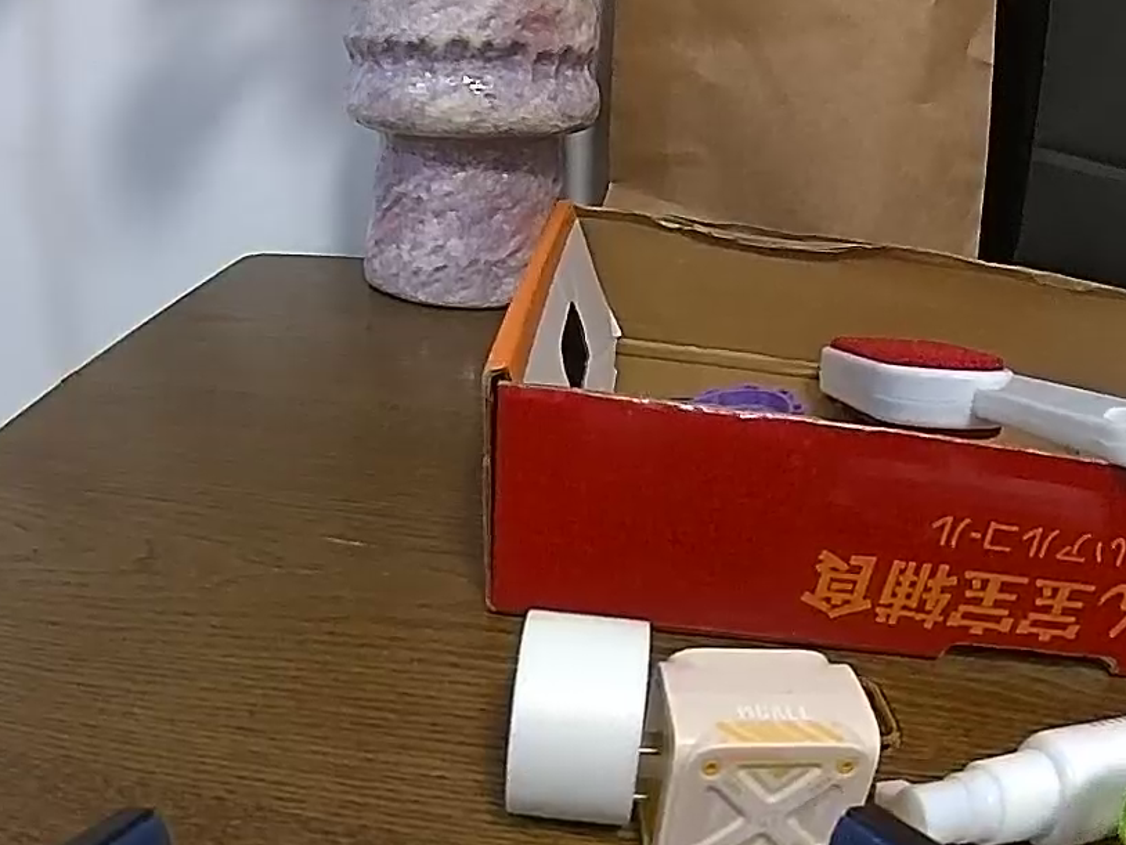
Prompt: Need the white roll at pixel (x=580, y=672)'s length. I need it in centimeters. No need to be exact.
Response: Probably 4 centimeters.

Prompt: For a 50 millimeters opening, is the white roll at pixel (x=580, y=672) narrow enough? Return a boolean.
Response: True

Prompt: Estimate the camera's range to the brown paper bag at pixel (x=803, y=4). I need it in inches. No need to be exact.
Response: Its depth is about 18 inches.

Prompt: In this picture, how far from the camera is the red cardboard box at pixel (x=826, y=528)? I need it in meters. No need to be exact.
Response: Approximately 0.26 meters.

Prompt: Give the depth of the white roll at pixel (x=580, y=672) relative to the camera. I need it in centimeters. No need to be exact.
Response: That's 20 centimeters.

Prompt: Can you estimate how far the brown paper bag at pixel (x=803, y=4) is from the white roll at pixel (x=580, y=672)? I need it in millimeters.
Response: The distance is about 427 millimeters.

